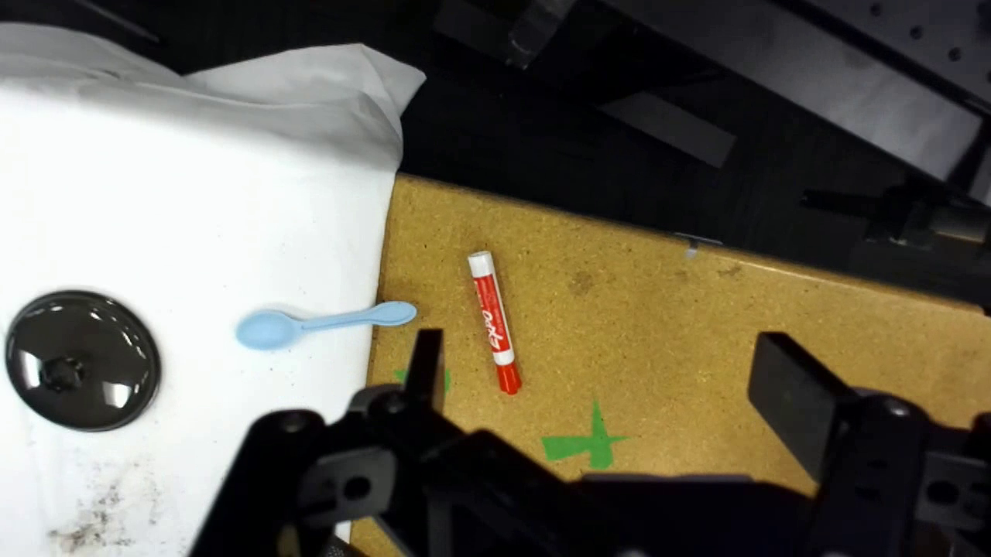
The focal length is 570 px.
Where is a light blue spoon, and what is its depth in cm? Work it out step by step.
Pixel: (324, 322)
Endpoints: (235, 332), (410, 320)
Span in the image = √((410 - 235)² + (332 - 320)²) = 175 px
Physical span ≈ 14.0 cm
Distance = focal length × physical span / span in the image = 570 × 14.0 / 175 = 45.6 cm
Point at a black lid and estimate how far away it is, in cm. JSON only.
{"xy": [82, 360], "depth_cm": 43.9}
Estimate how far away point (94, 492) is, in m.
0.479
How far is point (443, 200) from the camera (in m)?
0.434
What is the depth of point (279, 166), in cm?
42.2
